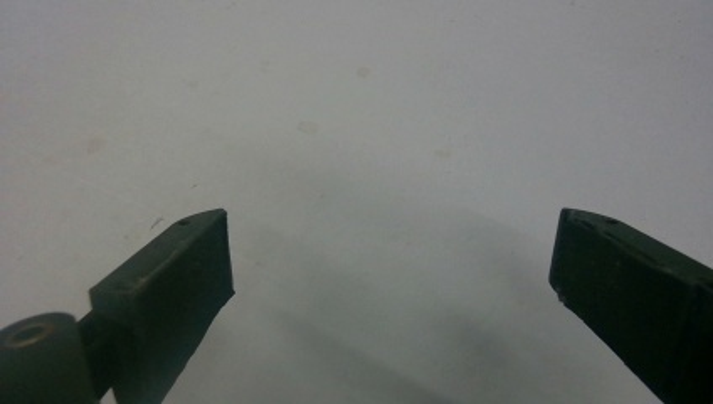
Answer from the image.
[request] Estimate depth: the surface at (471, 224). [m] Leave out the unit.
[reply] 0.137
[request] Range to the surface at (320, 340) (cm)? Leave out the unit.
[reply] 11.4
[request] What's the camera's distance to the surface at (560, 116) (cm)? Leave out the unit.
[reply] 16.7
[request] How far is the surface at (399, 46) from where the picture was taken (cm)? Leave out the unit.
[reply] 19.0
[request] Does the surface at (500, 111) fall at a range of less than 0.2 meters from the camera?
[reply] Yes.
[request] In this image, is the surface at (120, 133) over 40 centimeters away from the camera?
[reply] No.
